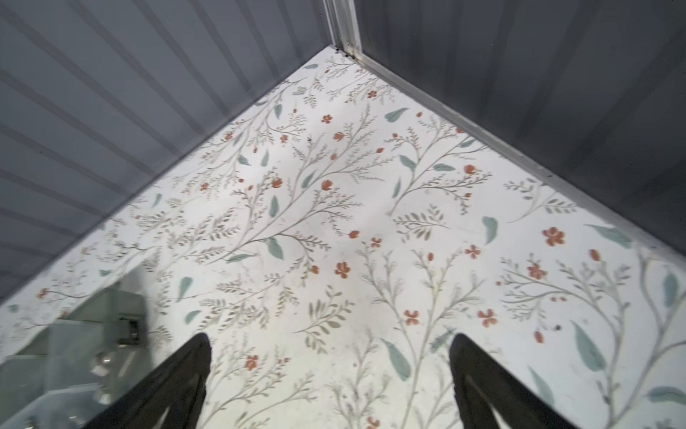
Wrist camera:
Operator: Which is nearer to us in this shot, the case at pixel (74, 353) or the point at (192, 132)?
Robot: the case at pixel (74, 353)
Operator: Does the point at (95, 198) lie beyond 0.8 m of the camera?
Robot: nope
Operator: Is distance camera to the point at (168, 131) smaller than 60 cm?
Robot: yep
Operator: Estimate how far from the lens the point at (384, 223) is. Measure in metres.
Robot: 0.268 m
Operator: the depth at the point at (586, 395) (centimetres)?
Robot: 17.2 cm
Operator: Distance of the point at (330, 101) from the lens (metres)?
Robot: 0.373 m
